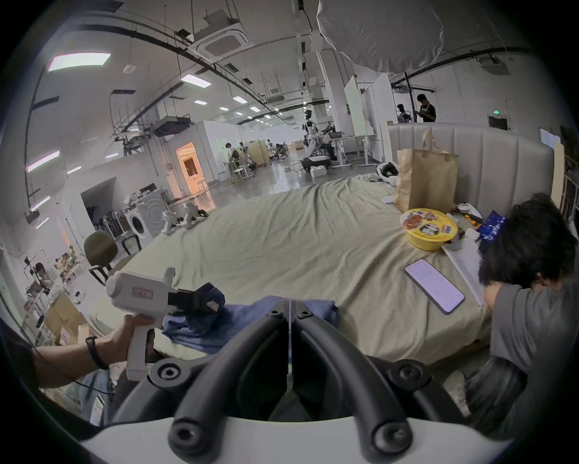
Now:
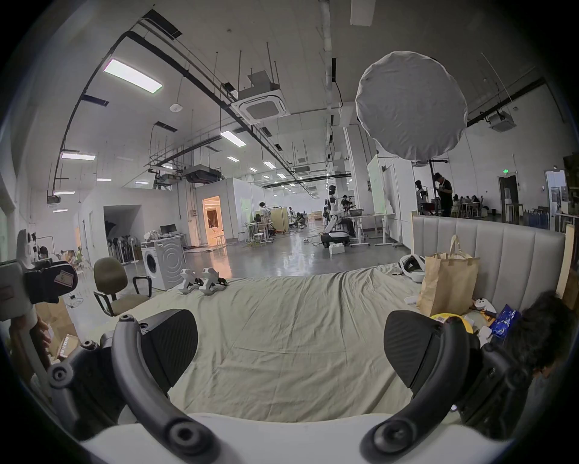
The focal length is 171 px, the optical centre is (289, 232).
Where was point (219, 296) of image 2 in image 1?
[200, 226]
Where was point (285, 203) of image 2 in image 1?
[262, 137]
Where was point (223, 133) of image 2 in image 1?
[184, 78]
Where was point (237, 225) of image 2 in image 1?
[216, 166]
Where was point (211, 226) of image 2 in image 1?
[190, 174]
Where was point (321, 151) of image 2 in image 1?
[294, 79]
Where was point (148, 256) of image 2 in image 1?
[133, 218]
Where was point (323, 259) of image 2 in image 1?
[305, 183]
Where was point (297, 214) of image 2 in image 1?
[276, 145]
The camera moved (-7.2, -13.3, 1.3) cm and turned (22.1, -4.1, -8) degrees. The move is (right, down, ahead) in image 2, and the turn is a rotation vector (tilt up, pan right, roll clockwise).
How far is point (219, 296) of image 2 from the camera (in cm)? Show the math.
Same point in image 1: (200, 226)
Lens distortion: too large to triangulate
Estimated depth ≈ 101.7 cm
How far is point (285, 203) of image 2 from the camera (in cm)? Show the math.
Same point in image 1: (262, 137)
Lens distortion: too large to triangulate
Estimated depth ≈ 763.3 cm
